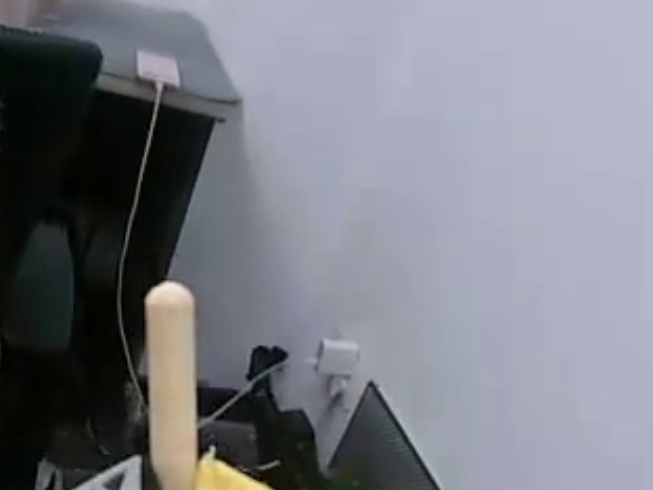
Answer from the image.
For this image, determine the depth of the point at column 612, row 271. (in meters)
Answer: roughly 1.083 m
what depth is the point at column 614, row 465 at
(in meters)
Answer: roughly 1.038 m
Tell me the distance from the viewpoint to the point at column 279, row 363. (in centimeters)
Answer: roughly 188.2 cm
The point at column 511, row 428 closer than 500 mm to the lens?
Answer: no
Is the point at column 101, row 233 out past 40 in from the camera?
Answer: yes
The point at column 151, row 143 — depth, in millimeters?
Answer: roughly 1711 mm
